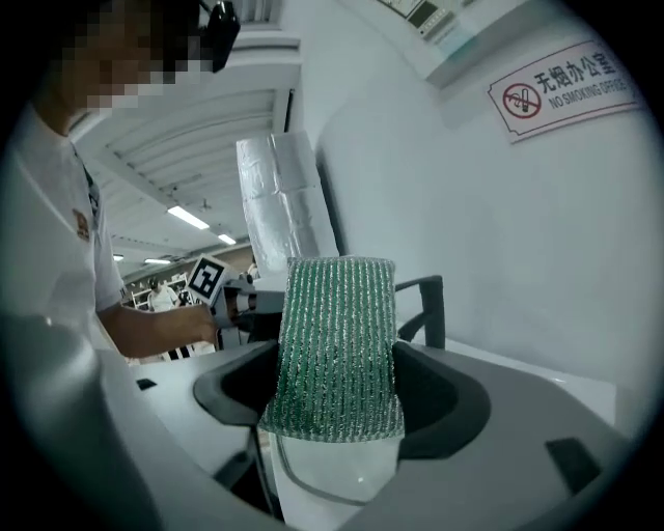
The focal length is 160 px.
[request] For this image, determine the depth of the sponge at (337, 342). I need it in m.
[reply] 0.099 metres from the camera.
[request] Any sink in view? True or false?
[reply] False.
